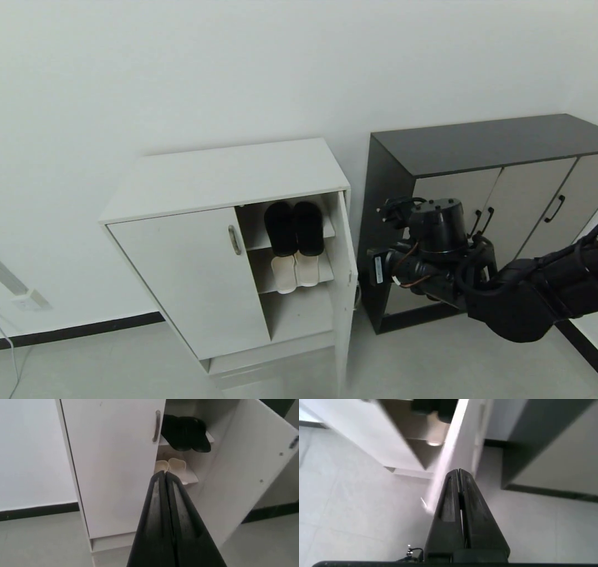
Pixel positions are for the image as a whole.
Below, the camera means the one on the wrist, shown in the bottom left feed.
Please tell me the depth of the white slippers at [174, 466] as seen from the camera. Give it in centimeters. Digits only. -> 89.0
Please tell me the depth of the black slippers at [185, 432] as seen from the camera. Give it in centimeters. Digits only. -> 69.2
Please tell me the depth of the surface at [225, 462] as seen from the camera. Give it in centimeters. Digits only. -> 67.6
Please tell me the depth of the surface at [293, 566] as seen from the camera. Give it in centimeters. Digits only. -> 103.1
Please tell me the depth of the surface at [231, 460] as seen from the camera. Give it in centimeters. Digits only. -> 64.1
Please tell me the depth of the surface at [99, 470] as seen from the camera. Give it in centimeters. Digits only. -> 57.3
